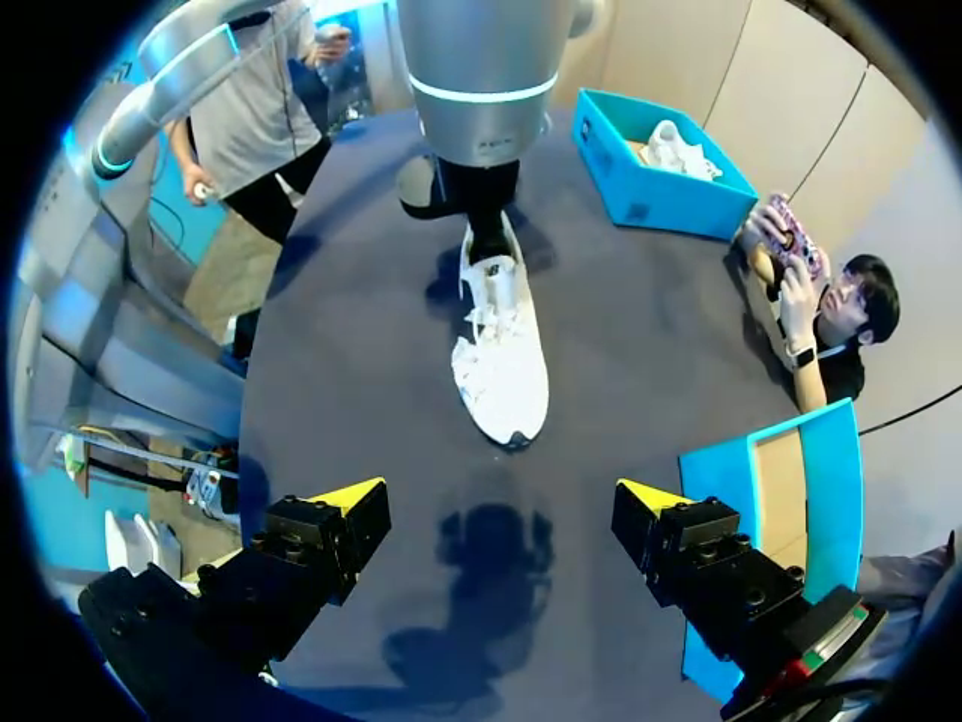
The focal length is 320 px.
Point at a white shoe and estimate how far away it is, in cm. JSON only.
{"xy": [499, 367], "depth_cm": 33.1}
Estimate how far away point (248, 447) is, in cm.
35.6
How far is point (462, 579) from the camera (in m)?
0.32
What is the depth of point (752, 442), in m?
0.24
